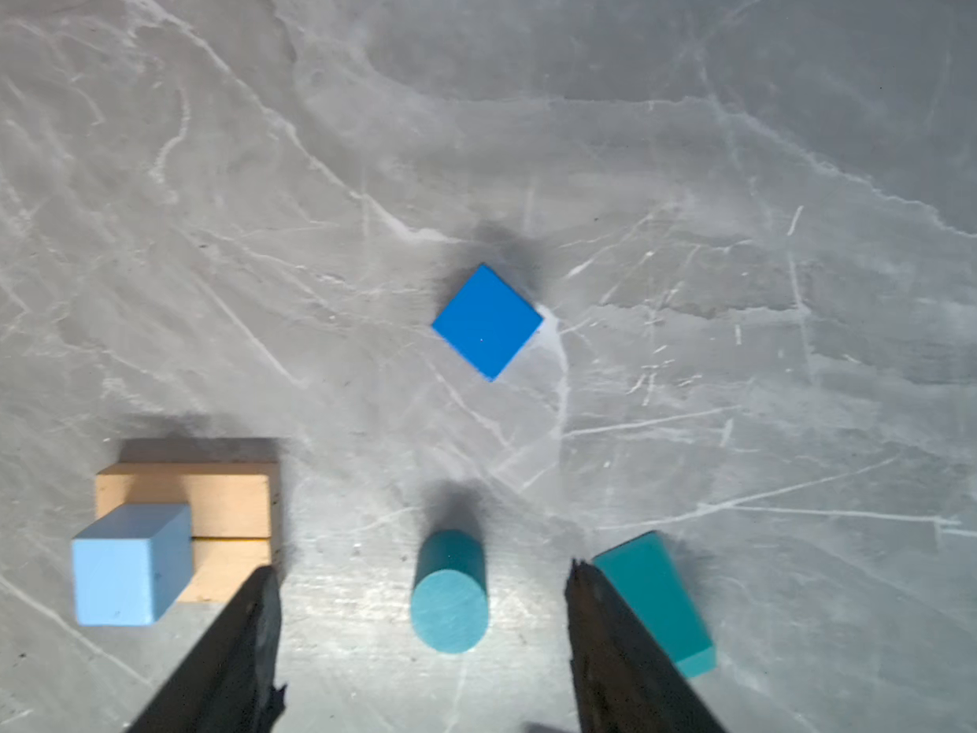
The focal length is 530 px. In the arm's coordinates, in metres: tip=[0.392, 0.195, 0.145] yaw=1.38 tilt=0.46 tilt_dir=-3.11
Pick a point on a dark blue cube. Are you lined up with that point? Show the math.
Dark blue cube: pixel (486, 321)
Where the gripper would land: (453, 412)
Gap right in the picture: about 0.013 m
Gap up in the picture: about 0.038 m
Picture right, in the arm's axes = (cos(yaw), sin(yaw)) = (cos(1.38), sin(1.38)) = (0.190, 0.982)
Picture up, in the arm's axes = (-sin(yaw), cos(yaw)) = (-0.982, 0.190)
Move = gap right * picture right + gap up * picture up = 0.013 * (0.190, 0.982) + 0.038 * (-0.982, 0.190) = (-0.035, 0.020) m
Target = tip + move = (0.392, 0.195) + (-0.035, 0.020) = (0.357, 0.215) m
Length of the move = sqrt((-0.035)^2 + 0.020^2) = 0.040 m
Lined up (within 0.02 m)? 0.040 >= 0.02, so no
